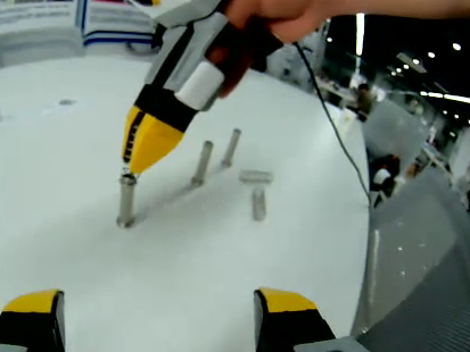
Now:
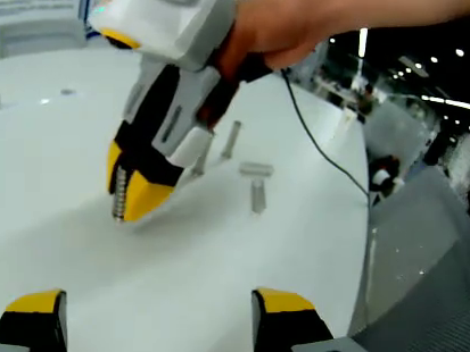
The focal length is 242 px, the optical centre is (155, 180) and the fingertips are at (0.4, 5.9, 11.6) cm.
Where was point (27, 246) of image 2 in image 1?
[30, 254]
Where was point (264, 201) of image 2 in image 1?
[264, 208]
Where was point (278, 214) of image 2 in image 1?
[279, 219]
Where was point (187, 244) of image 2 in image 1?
[188, 249]
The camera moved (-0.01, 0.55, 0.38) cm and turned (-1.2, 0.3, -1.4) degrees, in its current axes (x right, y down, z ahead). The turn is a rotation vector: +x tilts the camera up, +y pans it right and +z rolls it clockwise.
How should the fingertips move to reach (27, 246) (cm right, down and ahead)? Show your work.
Same point in image 1: (30, 254)
Lens distortion: too large to triangulate
Estimated depth ≈ 18.0 cm
Right of the camera ≈ -10.9 cm
Down from the camera ≈ 5.6 cm
From the fingertips = (right, down, depth) - fingertips = (-10.9, 5.6, 18.0) - (0.4, 5.9, 11.6) = (-11.3, -0.3, 6.4) cm
If I closed now, would that point be between the fingertips? no
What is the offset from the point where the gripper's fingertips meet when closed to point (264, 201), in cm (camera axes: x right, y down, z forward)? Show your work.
Same point in image 1: (264, 208)
Lens distortion: small
Corrected for the turn = (264, 208) rotated by (1.2, -0.3, 1.4) degrees = (262, 205)
Shift in y = 205 - 201 = 4 px, too small to triangulate
Estimated depth ≈ 27.9 cm
Right of the camera ≈ 13.5 cm
Down from the camera ≈ 2.6 cm
From the fingertips = (right, down, depth) - fingertips = (13.5, 2.6, 27.9) - (0.4, 5.9, 11.6) = (13.1, -3.3, 16.3) cm
If I closed now, would that point be between the fingertips? no
